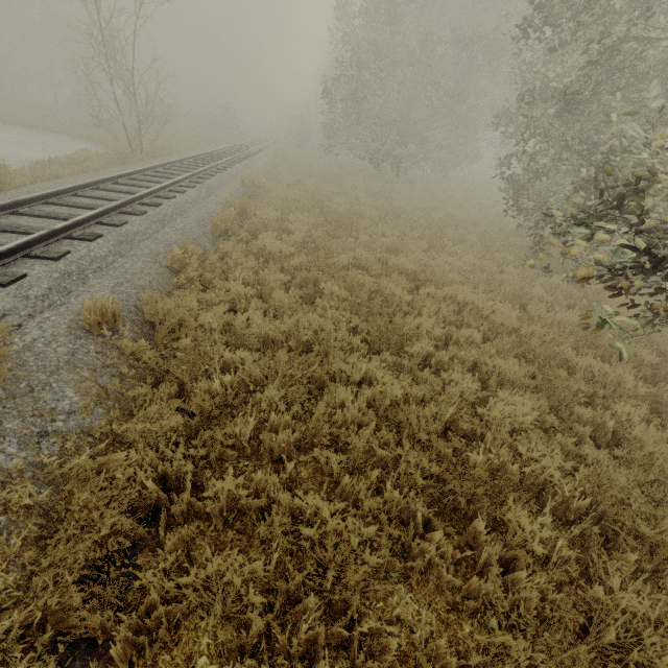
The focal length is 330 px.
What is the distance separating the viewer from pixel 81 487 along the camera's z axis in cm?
271

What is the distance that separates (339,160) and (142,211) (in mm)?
27878

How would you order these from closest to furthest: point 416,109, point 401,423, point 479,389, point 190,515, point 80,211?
point 190,515 → point 401,423 → point 479,389 → point 80,211 → point 416,109

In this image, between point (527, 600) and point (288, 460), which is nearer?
point (527, 600)

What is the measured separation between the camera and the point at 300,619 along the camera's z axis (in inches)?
90.7

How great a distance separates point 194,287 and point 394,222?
818 centimetres

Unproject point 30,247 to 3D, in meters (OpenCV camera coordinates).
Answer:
(-4.74, -1.35, 5.23)

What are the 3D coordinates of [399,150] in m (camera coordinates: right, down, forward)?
(4.02, -11.29, 20.58)

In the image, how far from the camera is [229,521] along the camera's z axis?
116 inches

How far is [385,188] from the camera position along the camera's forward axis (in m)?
19.7

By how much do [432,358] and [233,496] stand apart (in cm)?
347

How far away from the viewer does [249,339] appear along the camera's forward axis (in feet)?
15.5

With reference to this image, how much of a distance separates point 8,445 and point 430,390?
428 cm

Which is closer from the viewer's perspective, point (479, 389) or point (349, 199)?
point (479, 389)

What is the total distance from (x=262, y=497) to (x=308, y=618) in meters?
1.05

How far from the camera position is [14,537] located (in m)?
2.38

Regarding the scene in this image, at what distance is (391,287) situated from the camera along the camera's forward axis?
20.9ft

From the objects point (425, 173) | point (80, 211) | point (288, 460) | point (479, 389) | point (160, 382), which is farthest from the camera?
point (425, 173)

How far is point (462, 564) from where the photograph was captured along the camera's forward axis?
2.91 metres

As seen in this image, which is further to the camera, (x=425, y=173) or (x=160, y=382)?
(x=425, y=173)

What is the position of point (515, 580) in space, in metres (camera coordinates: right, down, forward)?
(1.44, 1.96, 2.66)

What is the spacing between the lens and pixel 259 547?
2.79 metres

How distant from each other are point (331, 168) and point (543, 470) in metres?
25.3
